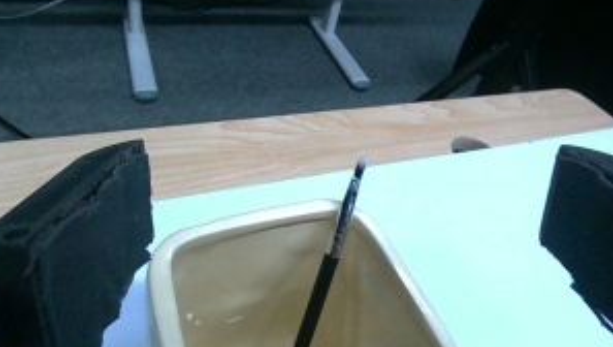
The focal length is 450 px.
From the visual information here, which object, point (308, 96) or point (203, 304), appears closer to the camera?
point (203, 304)

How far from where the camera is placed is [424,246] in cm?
31.3

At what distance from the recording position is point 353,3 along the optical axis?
2.159m

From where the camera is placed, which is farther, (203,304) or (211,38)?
(211,38)

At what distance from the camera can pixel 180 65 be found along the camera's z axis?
151.2 cm

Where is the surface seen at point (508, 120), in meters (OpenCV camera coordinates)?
(0.225, -0.059, 0.495)

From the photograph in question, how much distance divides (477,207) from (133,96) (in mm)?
1221

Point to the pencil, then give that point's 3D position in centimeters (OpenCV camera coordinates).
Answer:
(323, 281), at (0.6, 3.9, 16.6)

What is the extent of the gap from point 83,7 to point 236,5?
1.974 feet

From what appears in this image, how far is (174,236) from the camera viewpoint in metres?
0.146

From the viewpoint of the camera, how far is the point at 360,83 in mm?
1597

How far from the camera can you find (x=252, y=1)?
1962 millimetres

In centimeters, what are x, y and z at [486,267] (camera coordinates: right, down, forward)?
(12.3, 6.4, 31.1)

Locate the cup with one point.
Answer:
[302, 312]

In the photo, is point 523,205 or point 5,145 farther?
point 523,205

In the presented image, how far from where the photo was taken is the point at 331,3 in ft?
5.692

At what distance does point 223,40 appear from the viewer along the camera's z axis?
1.683 meters

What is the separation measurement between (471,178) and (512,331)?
0.135m

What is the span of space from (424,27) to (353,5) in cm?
35.4
